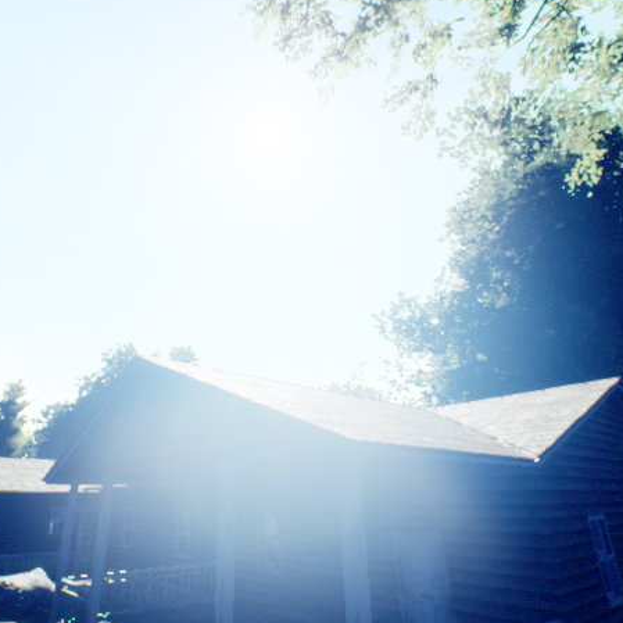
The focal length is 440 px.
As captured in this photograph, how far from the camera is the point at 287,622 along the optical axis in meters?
11.3

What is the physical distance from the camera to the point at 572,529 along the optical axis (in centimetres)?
893

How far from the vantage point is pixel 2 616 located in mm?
15028

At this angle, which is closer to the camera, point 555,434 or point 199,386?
point 199,386

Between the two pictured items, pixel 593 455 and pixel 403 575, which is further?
pixel 593 455

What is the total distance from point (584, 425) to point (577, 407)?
61.2 inches

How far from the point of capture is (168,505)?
56.4 feet

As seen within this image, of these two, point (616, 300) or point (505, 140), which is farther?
point (505, 140)

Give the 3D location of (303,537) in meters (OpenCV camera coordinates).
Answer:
(-0.28, 6.08, 11.92)

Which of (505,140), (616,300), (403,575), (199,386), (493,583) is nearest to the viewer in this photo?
(199,386)

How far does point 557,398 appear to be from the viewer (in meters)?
11.7

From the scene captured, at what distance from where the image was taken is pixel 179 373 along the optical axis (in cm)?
740

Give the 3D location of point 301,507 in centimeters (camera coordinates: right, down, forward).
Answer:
(-33, 539, 1222)

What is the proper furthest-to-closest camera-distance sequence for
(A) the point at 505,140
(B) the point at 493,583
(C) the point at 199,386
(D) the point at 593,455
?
(A) the point at 505,140 > (D) the point at 593,455 > (B) the point at 493,583 > (C) the point at 199,386

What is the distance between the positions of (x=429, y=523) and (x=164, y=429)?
5.86 metres

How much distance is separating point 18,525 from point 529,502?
2864 centimetres

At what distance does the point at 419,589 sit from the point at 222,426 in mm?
5858

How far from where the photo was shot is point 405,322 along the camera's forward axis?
2939cm

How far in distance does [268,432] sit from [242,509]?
29.7 feet

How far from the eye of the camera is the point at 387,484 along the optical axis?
414 inches

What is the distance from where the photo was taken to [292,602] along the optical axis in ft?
35.1

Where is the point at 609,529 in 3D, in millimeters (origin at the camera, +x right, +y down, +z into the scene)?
(6354, 4713, 10273)

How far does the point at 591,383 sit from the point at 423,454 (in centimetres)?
936
